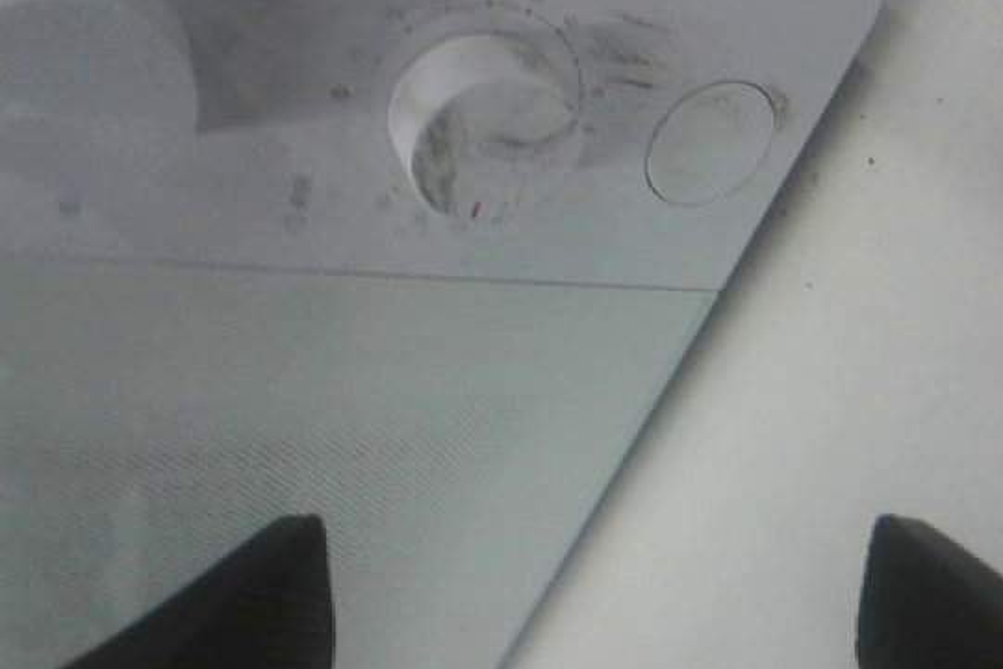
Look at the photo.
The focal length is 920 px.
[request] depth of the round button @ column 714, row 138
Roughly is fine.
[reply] It's about 229 millimeters away.
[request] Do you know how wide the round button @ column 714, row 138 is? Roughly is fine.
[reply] I'd put it at 35 millimeters.
